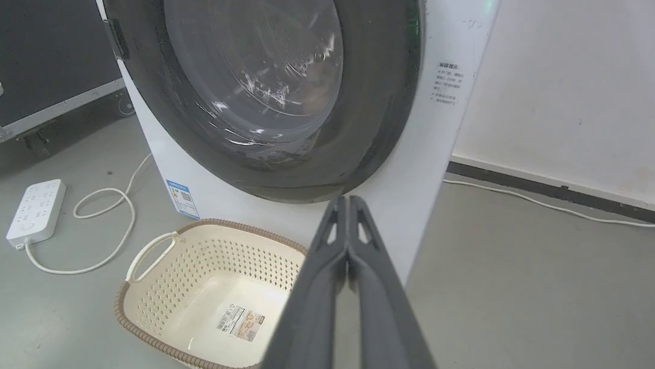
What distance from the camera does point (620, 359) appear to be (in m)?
0.523

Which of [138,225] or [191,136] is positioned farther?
[138,225]

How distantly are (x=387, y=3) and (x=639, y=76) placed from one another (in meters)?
0.789

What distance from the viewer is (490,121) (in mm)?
853

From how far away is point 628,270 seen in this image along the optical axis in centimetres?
68.4

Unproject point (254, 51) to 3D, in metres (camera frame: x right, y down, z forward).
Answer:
(-0.112, -0.205, 0.455)

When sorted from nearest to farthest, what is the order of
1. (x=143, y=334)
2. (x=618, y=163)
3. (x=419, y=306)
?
(x=143, y=334)
(x=419, y=306)
(x=618, y=163)

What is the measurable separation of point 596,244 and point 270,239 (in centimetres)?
86.8

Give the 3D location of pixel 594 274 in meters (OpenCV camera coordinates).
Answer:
(0.663, 0.225, 0.677)

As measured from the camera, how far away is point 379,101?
338 mm

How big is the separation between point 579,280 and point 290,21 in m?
0.846

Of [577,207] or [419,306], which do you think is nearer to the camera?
[419,306]

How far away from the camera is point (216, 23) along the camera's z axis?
453 mm

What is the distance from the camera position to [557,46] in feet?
2.252

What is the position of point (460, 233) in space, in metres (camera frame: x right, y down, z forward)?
(0.365, 0.134, 0.789)

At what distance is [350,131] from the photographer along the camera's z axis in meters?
0.382

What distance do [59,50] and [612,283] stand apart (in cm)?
172.3

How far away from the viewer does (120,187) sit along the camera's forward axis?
0.922 metres

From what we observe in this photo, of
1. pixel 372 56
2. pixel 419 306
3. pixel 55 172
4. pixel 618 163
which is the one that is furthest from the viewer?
pixel 55 172

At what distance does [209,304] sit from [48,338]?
31.2cm

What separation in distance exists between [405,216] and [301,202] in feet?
0.570

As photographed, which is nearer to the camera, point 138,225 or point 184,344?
point 184,344

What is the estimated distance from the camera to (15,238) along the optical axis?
2.357ft
